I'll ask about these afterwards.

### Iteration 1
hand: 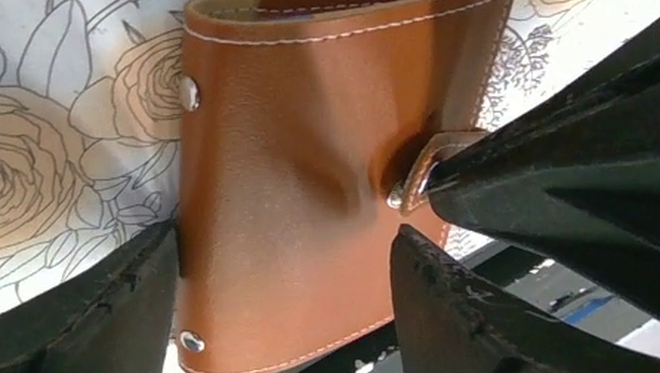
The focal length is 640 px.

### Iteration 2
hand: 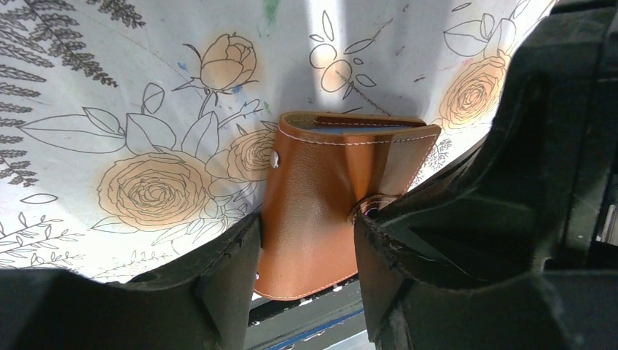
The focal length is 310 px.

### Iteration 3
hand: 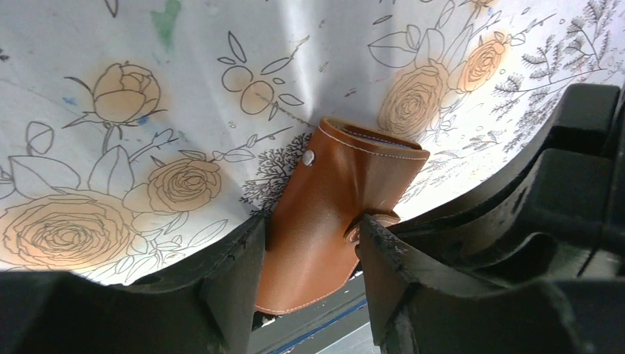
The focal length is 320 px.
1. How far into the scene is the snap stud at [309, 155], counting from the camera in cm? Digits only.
12.9
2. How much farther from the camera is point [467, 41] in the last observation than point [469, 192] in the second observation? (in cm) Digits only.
5.5
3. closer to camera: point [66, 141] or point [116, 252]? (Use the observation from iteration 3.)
point [66, 141]
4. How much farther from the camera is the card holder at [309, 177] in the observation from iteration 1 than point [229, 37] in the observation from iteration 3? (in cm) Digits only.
4.6
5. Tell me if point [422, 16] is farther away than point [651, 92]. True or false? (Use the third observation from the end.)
true
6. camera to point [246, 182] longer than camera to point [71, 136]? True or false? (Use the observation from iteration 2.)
true
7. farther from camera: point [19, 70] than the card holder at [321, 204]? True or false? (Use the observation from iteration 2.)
false
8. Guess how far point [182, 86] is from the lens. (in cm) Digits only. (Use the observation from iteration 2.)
9.6
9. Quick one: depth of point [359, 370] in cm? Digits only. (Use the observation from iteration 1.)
24.0
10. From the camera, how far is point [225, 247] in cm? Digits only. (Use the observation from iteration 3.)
9.9
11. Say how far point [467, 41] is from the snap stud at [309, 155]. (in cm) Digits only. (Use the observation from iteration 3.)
8.7
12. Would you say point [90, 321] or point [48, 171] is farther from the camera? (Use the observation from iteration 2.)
point [48, 171]
